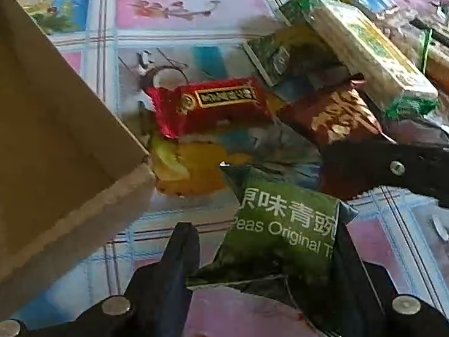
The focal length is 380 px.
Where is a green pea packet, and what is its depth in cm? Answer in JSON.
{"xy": [275, 251], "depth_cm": 10.2}
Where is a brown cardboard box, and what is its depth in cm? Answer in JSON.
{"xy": [2, 153], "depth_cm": 15.6}
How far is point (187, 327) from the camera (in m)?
0.14
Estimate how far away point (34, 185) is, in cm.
15.2
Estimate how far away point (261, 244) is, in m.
0.10
